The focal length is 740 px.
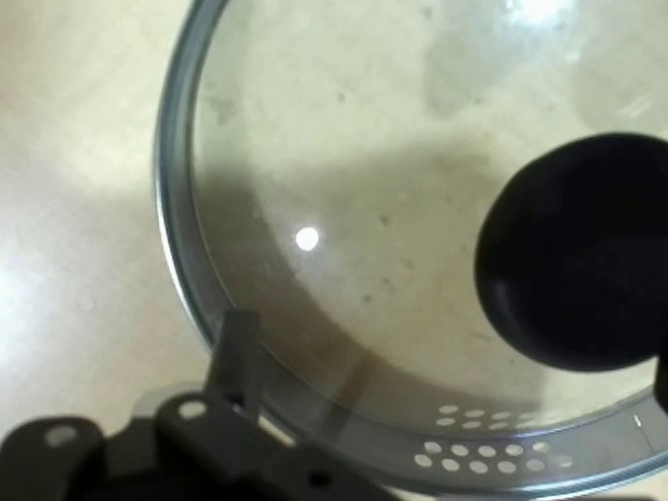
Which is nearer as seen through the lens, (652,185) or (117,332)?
(652,185)

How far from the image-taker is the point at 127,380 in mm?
262

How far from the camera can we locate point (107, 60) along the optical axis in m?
0.224

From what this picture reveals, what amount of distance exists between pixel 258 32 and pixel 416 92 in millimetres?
51

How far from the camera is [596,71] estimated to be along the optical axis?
0.230m

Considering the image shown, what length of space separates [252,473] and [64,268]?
0.576ft

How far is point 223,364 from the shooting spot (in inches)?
5.12

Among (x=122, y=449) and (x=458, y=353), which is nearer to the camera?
(x=122, y=449)

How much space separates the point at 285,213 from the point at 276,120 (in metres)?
0.031

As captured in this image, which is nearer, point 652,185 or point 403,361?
point 652,185

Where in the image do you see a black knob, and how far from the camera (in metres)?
(599, 254), 0.160 metres

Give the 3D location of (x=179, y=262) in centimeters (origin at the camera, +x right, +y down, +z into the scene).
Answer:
(-4.9, 0.4, 23.4)

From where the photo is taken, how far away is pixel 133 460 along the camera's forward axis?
0.109 m

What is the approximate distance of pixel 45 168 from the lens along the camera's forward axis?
235 millimetres

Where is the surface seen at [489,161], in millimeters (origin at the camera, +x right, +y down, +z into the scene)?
(50, -28, 239)

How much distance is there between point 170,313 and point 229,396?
0.446 ft

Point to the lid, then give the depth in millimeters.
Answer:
[372,101], 231 millimeters

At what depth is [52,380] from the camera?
26.1 centimetres

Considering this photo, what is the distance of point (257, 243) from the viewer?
246 millimetres
